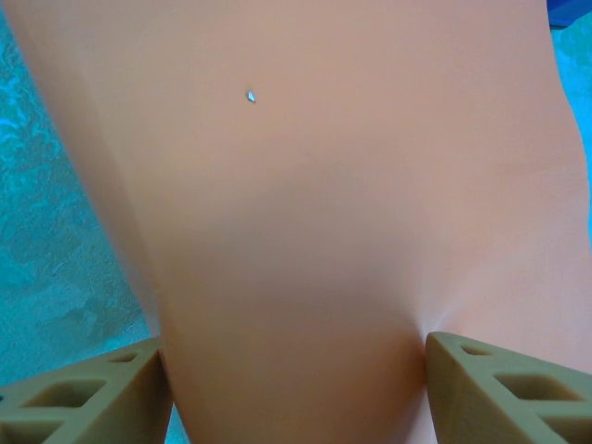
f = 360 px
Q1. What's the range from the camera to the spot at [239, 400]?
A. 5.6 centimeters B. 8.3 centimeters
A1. B

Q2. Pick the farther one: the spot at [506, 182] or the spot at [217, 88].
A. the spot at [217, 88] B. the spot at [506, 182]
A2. B

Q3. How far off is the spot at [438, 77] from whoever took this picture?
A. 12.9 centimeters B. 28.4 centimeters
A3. A

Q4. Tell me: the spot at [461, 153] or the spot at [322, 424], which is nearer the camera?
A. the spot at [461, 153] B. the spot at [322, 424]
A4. B

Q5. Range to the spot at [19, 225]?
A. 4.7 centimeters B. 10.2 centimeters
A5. B

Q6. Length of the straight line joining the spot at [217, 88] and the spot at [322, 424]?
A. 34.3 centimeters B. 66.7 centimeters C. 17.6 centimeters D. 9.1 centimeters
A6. D

